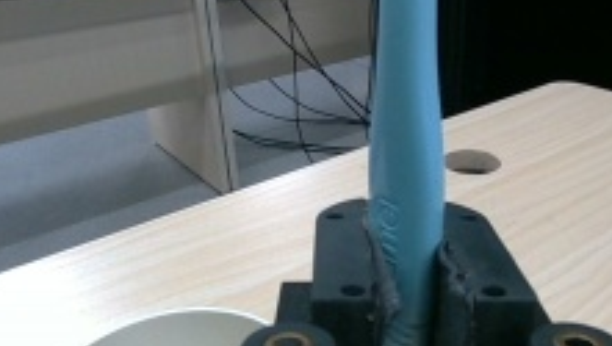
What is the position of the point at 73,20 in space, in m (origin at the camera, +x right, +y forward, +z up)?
(-0.539, 1.462, 0.353)

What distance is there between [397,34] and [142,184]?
2.036m

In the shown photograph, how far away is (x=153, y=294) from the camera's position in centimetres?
36.5

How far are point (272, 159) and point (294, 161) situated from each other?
8.8 cm

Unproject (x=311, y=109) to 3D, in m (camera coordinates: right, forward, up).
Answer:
(0.023, 2.112, 0.219)

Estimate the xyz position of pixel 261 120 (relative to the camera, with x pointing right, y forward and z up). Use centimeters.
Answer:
(-15.2, 215.6, 18.3)

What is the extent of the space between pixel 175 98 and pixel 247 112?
46.4 centimetres

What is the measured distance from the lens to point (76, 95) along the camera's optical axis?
1.531 m

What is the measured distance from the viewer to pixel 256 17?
1721 millimetres

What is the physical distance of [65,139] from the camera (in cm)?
241.9

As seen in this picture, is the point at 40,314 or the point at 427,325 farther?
the point at 40,314

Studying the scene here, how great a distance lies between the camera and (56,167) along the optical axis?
2.195 meters

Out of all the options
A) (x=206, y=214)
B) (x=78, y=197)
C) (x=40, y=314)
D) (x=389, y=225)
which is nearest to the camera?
(x=389, y=225)

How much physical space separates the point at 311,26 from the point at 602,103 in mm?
1294

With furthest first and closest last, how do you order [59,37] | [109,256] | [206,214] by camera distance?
[59,37] > [206,214] > [109,256]

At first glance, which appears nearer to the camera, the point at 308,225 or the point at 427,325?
the point at 427,325

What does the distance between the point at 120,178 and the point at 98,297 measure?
1796mm

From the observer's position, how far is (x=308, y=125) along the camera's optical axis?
2.145 meters

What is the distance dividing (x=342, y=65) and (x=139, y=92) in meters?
0.656

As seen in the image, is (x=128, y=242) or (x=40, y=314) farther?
(x=128, y=242)

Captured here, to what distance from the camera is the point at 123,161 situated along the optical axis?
86.58 inches

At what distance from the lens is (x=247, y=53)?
1.758 metres

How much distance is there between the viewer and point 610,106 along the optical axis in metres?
0.609
